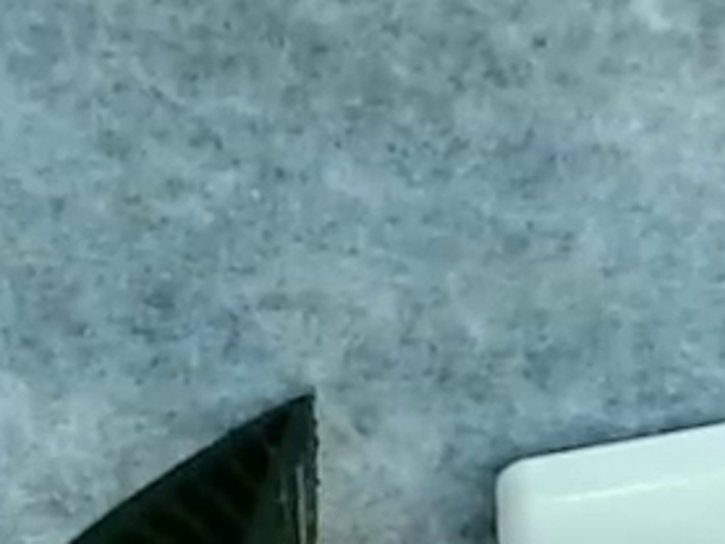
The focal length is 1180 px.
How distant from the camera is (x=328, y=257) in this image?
0.365 ft

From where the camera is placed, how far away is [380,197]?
108 mm

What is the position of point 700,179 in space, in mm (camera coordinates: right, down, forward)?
(30, -8, 106)

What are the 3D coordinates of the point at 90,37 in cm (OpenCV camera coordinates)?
(-2.3, -2.0, 10.2)

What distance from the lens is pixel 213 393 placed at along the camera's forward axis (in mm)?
119

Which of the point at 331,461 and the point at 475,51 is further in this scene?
the point at 331,461

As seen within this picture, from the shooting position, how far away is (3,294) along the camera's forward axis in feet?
0.374

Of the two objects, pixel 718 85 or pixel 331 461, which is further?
pixel 331 461

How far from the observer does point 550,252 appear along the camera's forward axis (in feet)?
0.362

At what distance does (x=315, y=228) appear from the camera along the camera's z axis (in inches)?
4.32

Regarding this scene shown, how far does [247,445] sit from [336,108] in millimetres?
34

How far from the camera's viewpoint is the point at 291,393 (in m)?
0.119

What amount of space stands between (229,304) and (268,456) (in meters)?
0.015

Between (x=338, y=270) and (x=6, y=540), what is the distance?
5.0cm

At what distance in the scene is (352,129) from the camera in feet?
0.345

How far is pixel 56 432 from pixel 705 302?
0.066 meters

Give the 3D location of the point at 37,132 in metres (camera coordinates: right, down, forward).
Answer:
(-0.029, -0.013, 0.106)

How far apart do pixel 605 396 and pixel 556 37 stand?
0.038m

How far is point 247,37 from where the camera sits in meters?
0.101

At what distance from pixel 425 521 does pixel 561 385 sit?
0.072ft
